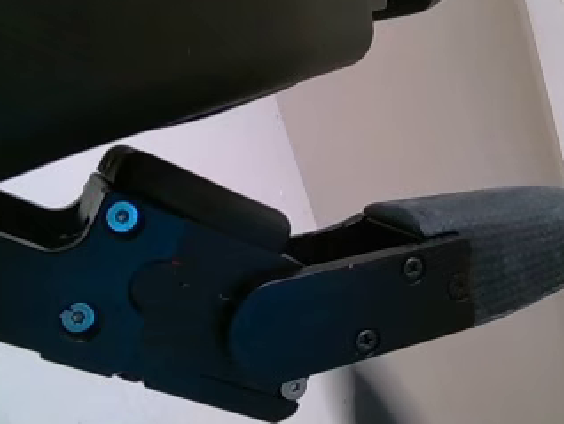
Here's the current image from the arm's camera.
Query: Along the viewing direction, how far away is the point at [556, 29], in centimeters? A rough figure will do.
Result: 63 centimeters
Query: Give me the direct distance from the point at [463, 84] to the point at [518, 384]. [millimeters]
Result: 310 millimeters
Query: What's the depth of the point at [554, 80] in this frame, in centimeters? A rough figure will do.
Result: 64 centimeters
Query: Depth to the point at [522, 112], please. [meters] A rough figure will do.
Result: 0.64 meters
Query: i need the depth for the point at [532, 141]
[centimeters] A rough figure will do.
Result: 64 centimeters
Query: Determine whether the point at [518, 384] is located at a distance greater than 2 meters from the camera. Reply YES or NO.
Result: NO
